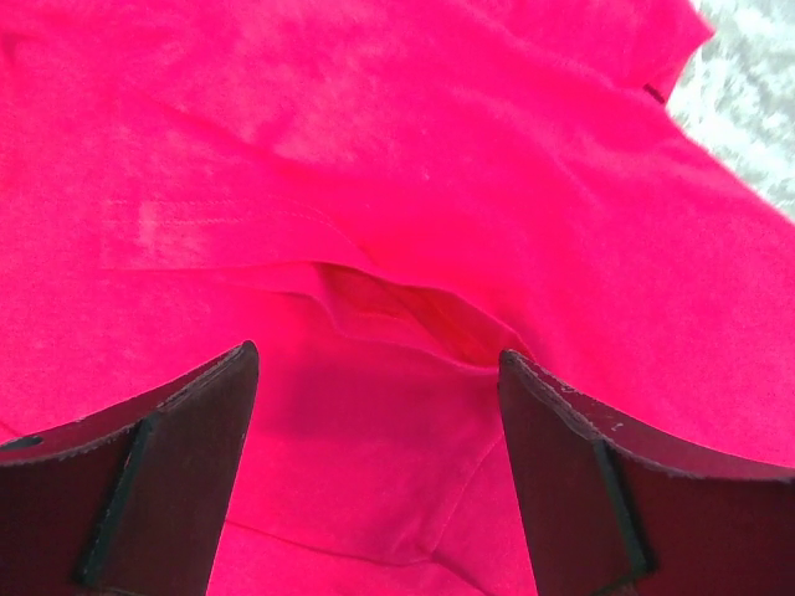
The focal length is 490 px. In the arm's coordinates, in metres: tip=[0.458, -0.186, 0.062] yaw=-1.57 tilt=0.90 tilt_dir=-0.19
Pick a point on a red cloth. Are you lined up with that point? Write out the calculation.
Red cloth: pixel (399, 191)
Going straight down, the gripper lands at: (356, 345)
Offset right in the picture ≈ 0.015 m
Offset up in the picture ≈ 0.059 m
Picture right, in the arm's axes = (cos(yaw), sin(yaw)) = (cos(-1.57), sin(-1.57)) = (0.001, -1.000)
Picture up, in the arm's axes = (-sin(yaw), cos(yaw)) = (1.000, 0.001)
Move = offset right · picture right + offset up · picture up = 0.015 · (0.001, -1.000) + 0.059 · (1.000, 0.001) = (0.059, -0.015) m
Target = tip + move = (0.458, -0.186) + (0.059, -0.015) = (0.517, -0.201) m
Length of the move = √(0.059² + (-0.015)²) = 0.061 m
Lined up (within 0.02 m)? 0.061 ≥ 0.02, so no
